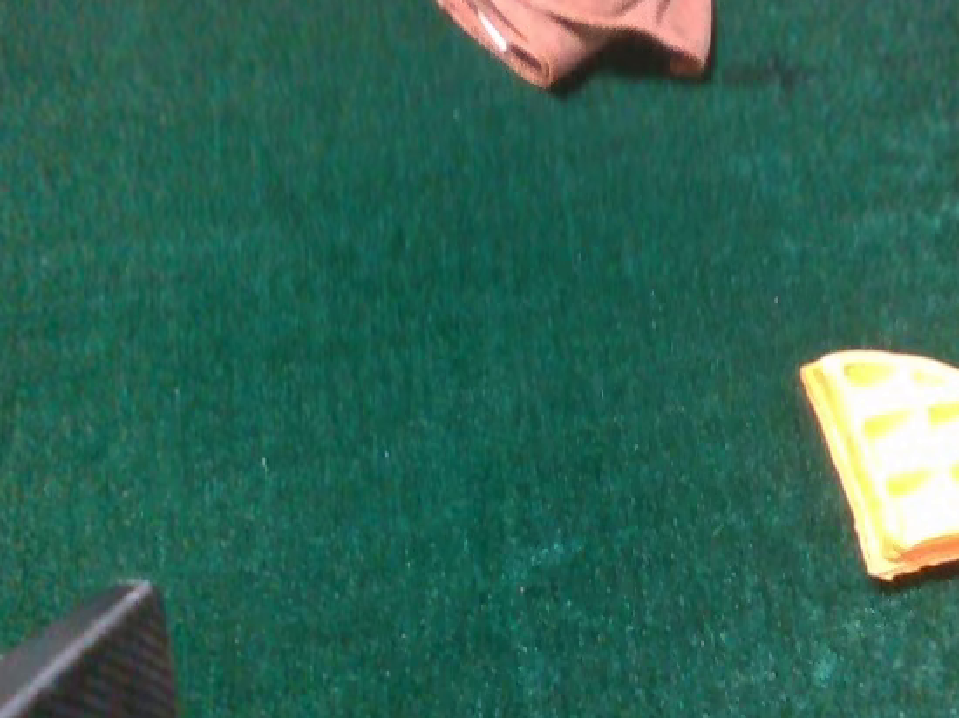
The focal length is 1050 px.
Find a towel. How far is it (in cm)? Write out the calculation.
Position in the image: (574, 9)
Opposite edges: (462, 28), (712, 28)
Size in the image = 712 − 462 = 250 px
True size ≈ 11.4 cm
Depth = focal length × true size ÷ size in the image = 1050 × 11.4 ÷ 250 = 47.9 cm
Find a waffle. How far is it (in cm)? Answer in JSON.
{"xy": [940, 459], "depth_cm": 37.5}
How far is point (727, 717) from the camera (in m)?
0.371
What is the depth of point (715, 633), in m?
0.382
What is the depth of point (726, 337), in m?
0.431
